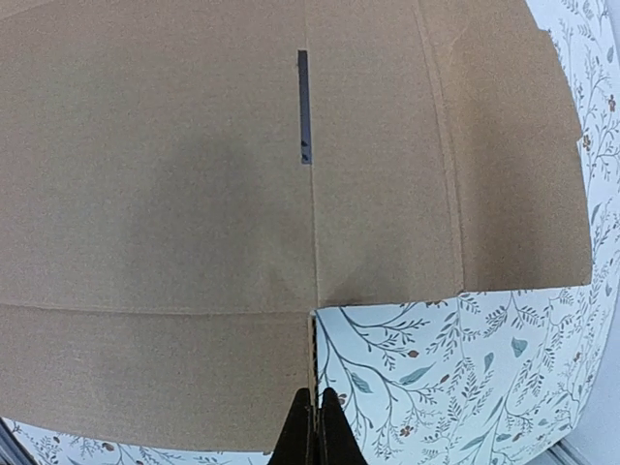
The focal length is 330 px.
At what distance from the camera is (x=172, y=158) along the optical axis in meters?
0.135

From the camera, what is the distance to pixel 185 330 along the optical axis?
127 mm

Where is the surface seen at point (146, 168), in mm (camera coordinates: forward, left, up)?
(133, 73, 28)

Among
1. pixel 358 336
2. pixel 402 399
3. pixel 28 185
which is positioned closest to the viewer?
pixel 28 185

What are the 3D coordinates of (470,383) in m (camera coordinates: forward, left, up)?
(0.258, -0.146, -0.140)

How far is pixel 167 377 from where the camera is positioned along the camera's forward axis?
124mm

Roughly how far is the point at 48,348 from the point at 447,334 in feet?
0.864

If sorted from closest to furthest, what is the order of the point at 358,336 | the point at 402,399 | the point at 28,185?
the point at 28,185 → the point at 358,336 → the point at 402,399

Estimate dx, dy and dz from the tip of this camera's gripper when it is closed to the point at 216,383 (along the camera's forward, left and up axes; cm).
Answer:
(3.4, 4.2, -1.2)

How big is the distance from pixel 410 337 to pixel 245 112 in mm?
191

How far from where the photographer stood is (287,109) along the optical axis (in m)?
0.144

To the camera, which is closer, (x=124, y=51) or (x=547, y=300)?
(x=124, y=51)

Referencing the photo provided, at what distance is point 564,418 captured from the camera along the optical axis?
333mm

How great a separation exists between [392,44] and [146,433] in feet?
0.769

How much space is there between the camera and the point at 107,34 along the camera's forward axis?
0.135m

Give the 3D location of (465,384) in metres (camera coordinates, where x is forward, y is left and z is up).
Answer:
(0.257, -0.141, -0.140)

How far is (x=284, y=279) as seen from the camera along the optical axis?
13.3 cm

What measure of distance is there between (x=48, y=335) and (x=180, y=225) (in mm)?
88

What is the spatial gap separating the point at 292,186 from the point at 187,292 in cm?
6.2

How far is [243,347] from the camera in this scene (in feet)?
0.426

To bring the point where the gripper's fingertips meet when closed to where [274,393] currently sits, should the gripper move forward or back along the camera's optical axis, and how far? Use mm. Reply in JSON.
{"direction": "forward", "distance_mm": 36}

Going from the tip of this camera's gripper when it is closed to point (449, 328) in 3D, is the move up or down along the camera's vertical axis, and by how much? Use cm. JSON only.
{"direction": "down", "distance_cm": 2.4}

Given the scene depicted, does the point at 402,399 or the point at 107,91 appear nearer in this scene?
the point at 107,91

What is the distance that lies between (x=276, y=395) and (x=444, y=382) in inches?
7.40

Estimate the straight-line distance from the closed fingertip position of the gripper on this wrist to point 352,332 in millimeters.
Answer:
130

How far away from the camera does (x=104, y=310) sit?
0.403ft
